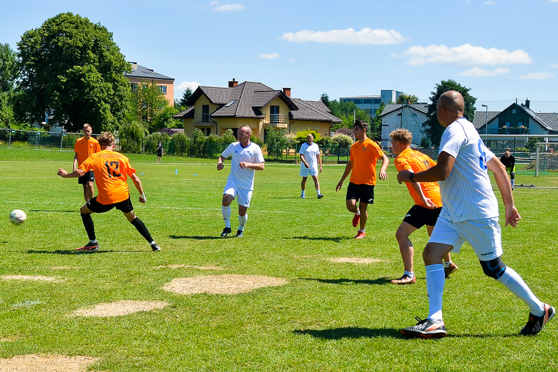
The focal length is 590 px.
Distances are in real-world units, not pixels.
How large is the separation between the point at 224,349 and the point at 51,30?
6333cm

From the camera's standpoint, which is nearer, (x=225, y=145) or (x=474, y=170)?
(x=474, y=170)

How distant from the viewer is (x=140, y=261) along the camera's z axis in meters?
8.40

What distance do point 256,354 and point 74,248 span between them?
18.9 feet

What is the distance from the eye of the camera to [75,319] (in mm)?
5500

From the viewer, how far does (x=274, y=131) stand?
6047 cm

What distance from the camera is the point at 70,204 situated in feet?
51.8

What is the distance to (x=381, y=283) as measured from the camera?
719cm

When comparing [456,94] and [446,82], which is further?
[446,82]

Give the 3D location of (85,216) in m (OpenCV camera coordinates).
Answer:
(-3.06, 0.48, 9.24)

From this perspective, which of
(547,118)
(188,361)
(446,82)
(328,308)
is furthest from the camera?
(446,82)

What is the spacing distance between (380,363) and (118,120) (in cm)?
6264

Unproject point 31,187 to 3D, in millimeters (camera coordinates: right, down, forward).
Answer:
(-8676, 45, 20516)

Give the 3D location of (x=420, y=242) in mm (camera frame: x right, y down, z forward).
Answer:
(2516, 1000, 10406)

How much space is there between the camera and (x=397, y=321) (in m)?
5.53

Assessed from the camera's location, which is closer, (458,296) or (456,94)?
(456,94)

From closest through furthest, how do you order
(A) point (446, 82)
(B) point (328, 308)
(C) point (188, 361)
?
(C) point (188, 361), (B) point (328, 308), (A) point (446, 82)

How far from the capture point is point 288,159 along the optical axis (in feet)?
195

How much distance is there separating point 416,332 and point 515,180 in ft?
100

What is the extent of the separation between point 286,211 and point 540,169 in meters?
29.0

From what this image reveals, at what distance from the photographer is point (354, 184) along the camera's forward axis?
1080 centimetres

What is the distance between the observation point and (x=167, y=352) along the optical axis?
15.2ft

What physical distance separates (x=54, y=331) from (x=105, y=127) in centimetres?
5931
